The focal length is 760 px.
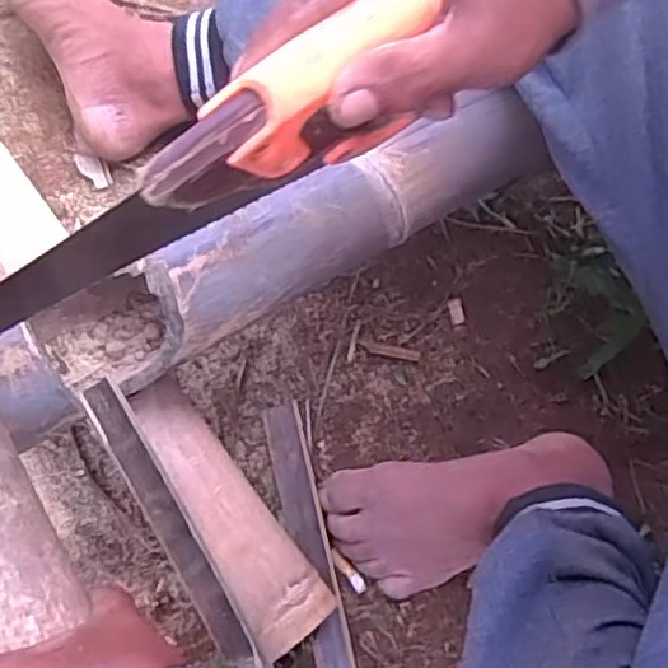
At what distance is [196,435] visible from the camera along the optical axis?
55.3 centimetres

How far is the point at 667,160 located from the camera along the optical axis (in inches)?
17.22

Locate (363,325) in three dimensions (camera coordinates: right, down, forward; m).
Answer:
(0.024, -0.007, 0.633)

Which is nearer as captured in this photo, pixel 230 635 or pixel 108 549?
pixel 230 635

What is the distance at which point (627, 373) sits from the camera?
0.630 m

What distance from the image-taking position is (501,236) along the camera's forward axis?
2.132ft

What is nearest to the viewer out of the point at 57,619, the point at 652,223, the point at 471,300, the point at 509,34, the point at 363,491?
the point at 509,34

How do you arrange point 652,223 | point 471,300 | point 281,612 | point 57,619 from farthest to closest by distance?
point 471,300 > point 281,612 > point 652,223 > point 57,619

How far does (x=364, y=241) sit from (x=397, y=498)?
187 millimetres

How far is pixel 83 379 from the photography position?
53.8cm

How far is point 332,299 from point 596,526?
0.909 ft

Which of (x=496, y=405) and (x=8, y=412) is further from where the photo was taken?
(x=496, y=405)

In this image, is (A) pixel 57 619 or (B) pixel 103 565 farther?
(B) pixel 103 565

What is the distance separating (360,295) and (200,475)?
20.5 cm

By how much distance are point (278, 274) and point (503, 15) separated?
0.836ft

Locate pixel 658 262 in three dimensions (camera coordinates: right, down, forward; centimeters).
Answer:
(18.8, -4.1, 44.3)

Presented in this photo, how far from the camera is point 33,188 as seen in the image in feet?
2.112

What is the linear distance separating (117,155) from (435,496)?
390 millimetres

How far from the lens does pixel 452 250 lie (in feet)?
2.131

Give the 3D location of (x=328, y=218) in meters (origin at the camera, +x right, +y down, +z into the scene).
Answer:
(-0.004, -0.078, 0.511)

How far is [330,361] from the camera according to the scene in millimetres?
625

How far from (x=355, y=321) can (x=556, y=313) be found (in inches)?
6.57

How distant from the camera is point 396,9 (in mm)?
289
